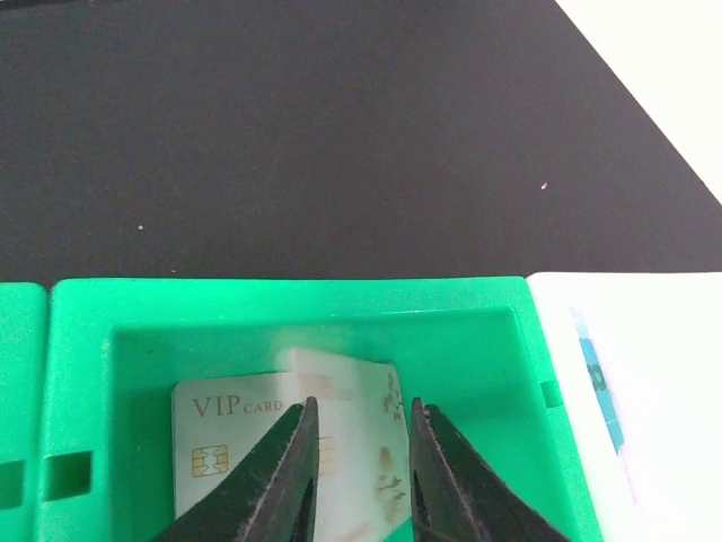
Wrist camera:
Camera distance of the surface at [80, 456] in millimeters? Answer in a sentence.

The surface at [80, 456] sits about 74 millimetres away.

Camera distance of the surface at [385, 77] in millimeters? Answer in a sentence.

The surface at [385, 77] sits about 267 millimetres away.

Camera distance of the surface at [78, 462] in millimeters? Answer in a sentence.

The surface at [78, 462] sits about 74 millimetres away.

